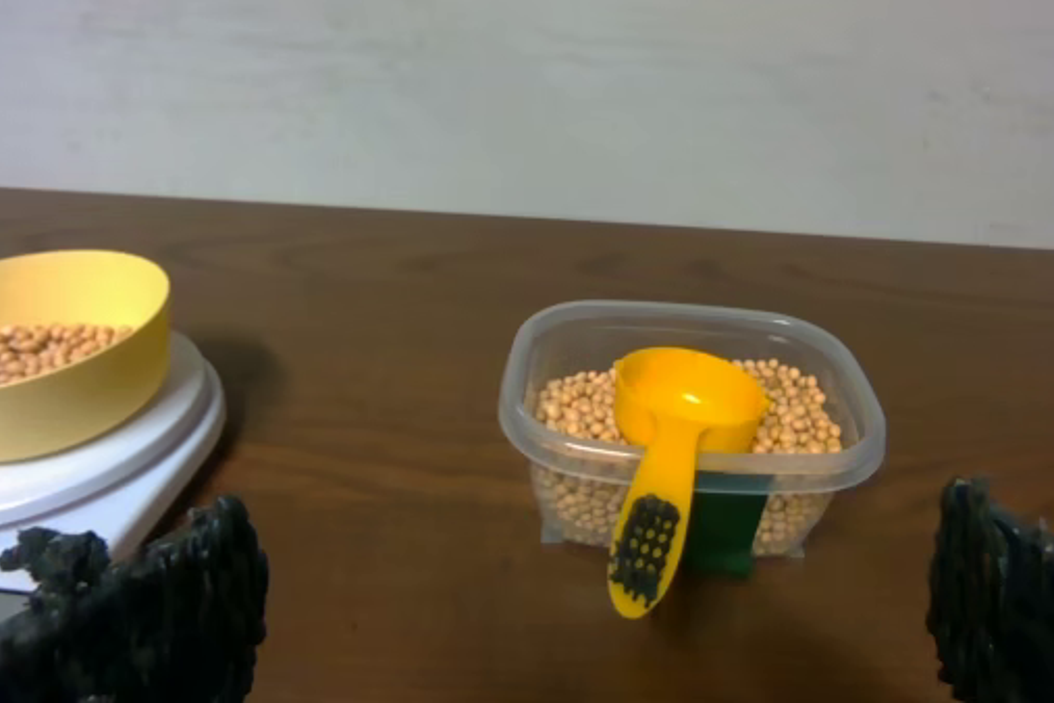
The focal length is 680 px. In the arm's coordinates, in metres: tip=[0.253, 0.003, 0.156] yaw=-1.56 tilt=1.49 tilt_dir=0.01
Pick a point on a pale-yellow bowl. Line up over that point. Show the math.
Pale-yellow bowl: at (19, 421)
Going straight down, the gripper lands: below the image
Offset right in the image ≈ -0.214 m
Offset up in the image ≈ 0.136 m
Image right, in the arm's axes = (cos(yaw), sin(yaw)) = (cos(-1.56), sin(-1.56)) = (0.011, -1.000)
Image up, in the arm's axes = (-sin(yaw), cos(yaw)) = (1.000, 0.011)
Move = offset right · image right + offset up · image up = -0.214 · (0.011, -1.000) + 0.136 · (1.000, 0.011) = (0.134, 0.215) m
New position = tip + move = (0.253, 0.003) + (0.134, 0.215) = (0.387, 0.218) m
Distance to move = √(0.134² + 0.215²) = 0.253 m
Lined up before moving (within 0.02 m)? 0.253 ≥ 0.02, so no
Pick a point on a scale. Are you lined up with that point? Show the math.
Scale: at (98, 487)
Going straight down, the gripper lands: below the image
Offset right in the image ≈ -0.198 m
Offset up in the image ≈ 0.141 m
Image right, in the arm's axes = (cos(yaw), sin(yaw)) = (cos(-1.56), sin(-1.56)) = (0.011, -1.000)
Image up, in the arm's axes = (-sin(yaw), cos(yaw)) = (1.000, 0.011)
Move = offset right · image right + offset up · image up = -0.198 · (0.011, -1.000) + 0.141 · (1.000, 0.011) = (0.139, 0.200) m
New position = tip + move = (0.253, 0.003) + (0.139, 0.200) = (0.392, 0.203) m
Distance to move = √(0.139² + 0.200²) = 0.244 m
Lined up (within 0.02 m)? 0.244 ≥ 0.02, so no
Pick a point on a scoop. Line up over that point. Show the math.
Scoop: at (712, 398)
Going straight down, the gripper lands: below the image
Offset right in the image ≈ 0.059 m
Offset up in the image ≈ 0.187 m
Image right, in the arm's axes = (cos(yaw), sin(yaw)) = (cos(-1.56), sin(-1.56)) = (0.011, -1.000)
Image up, in the arm's axes = (-sin(yaw), cos(yaw)) = (1.000, 0.011)
Move = offset right · image right + offset up · image up = 0.059 · (0.011, -1.000) + 0.187 · (1.000, 0.011) = (0.188, -0.057) m
New position = tip + move = (0.253, 0.003) + (0.188, -0.057) = (0.441, -0.054) m
Distance to move = √(0.188² + (-0.057)²) = 0.196 m
Lined up before moving (within 0.02 m)? 0.196 ≥ 0.02, so no
